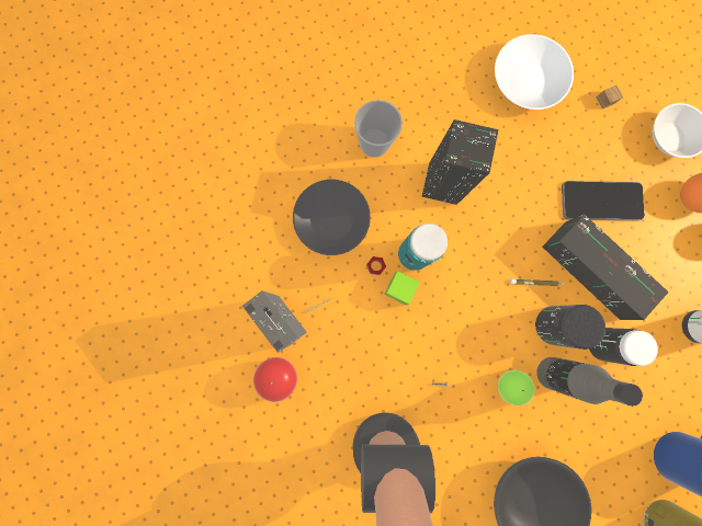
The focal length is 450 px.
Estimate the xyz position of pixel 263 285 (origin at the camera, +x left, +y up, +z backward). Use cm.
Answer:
(16.5, -4.3, -85.0)

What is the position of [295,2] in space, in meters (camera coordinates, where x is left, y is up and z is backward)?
(0.113, 0.532, -0.918)

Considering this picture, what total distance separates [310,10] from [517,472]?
0.979 m

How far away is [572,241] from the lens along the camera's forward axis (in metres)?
0.800

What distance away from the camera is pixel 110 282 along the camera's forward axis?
845 mm

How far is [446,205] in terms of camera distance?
0.875 m

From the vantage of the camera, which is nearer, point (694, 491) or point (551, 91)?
point (694, 491)

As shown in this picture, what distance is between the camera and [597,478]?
82.2 cm

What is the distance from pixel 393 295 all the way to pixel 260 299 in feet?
0.830

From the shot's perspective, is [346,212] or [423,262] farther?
[346,212]

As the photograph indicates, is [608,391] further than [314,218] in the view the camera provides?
No

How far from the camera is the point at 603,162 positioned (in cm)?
89.2

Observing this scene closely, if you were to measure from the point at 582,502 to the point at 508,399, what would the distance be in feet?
0.701

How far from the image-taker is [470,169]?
683 millimetres

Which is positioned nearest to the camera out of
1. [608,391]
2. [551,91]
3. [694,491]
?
[608,391]

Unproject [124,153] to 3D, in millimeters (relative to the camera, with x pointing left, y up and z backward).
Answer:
(440, 212, -874)

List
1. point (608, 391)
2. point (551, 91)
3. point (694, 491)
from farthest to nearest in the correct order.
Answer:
point (551, 91)
point (694, 491)
point (608, 391)

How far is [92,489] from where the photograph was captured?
802 millimetres

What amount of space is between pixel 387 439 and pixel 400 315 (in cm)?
22.5

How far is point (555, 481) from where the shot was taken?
31.88 inches

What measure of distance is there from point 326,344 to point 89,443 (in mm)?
460

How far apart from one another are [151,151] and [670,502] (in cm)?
115.9

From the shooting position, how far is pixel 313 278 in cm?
85.3
